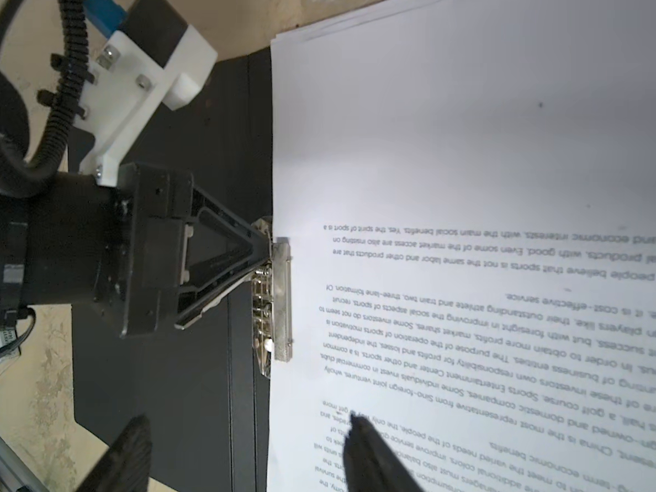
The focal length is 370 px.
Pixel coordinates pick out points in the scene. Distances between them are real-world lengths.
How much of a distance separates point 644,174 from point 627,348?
0.06 meters

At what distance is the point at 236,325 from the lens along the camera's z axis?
25.9cm

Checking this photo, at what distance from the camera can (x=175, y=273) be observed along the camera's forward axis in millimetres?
154

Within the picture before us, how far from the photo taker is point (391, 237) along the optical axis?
20.8cm

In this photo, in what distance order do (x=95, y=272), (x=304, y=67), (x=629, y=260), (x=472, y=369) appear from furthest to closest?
(x=304, y=67) > (x=472, y=369) > (x=629, y=260) > (x=95, y=272)

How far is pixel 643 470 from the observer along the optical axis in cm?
17.7

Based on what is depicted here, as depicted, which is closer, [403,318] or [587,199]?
[587,199]

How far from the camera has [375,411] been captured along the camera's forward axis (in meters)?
0.22

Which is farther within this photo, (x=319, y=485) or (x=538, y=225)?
(x=319, y=485)

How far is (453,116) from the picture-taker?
0.627 feet

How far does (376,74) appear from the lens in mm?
204

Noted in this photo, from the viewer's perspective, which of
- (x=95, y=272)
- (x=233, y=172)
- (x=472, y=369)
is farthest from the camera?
(x=233, y=172)

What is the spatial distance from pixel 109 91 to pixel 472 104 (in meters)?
0.17

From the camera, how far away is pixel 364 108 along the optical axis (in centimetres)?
20.8

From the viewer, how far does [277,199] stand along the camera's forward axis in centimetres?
23.5

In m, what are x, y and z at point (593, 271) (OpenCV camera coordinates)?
(0.103, 0.009, 0.178)

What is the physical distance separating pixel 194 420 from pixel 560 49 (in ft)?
1.01

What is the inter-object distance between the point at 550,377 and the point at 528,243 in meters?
0.05

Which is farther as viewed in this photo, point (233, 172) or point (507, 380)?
point (233, 172)

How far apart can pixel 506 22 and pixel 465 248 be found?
9.4 cm

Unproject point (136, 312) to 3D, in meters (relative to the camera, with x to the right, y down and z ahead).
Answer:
(-0.079, 0.026, 0.143)

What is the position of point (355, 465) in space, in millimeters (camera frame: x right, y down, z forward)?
(5, 47, 92)
